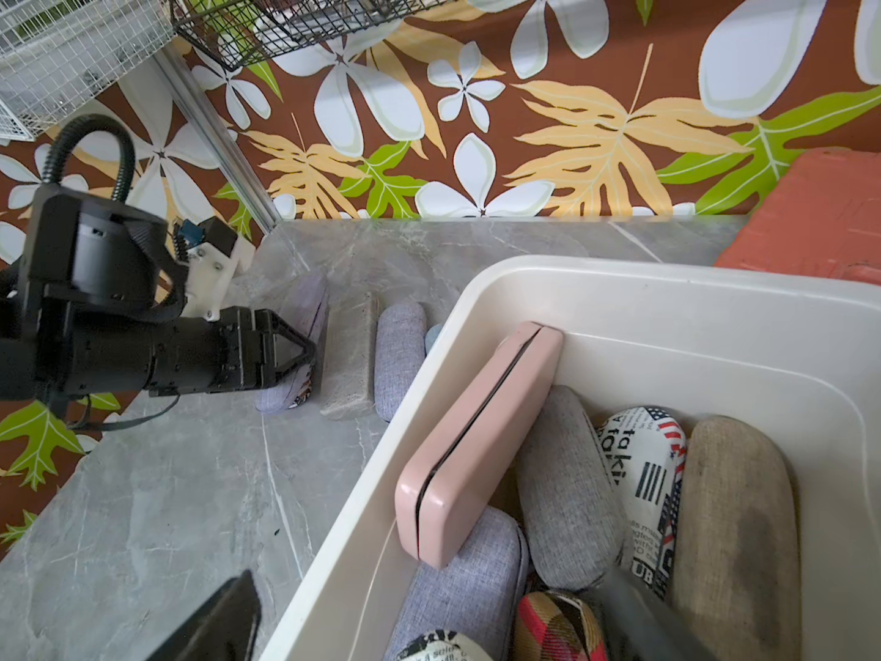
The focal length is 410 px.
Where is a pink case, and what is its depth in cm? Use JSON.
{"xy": [473, 444], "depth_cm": 21.6}
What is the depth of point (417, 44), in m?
0.50
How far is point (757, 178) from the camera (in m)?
0.45
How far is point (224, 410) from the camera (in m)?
0.56
